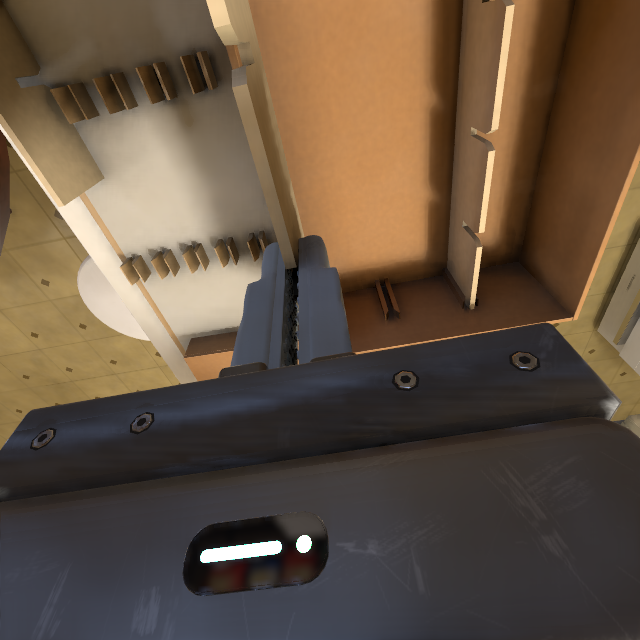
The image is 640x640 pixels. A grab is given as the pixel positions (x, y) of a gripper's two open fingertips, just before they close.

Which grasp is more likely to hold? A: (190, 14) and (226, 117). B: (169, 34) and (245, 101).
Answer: A

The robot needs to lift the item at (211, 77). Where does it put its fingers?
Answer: [[193, 10], [223, 120]]

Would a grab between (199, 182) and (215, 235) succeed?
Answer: No

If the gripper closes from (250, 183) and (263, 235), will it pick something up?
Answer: No

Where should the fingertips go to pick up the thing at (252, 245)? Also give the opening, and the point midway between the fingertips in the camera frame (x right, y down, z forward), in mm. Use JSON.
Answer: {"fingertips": [[248, 221], [260, 266]], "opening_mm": 46, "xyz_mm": [-60, -69, 309]}

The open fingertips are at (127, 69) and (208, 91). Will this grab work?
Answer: No

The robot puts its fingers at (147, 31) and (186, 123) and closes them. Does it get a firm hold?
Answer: Yes

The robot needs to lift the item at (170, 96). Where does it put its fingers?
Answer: [[149, 34], [185, 120]]

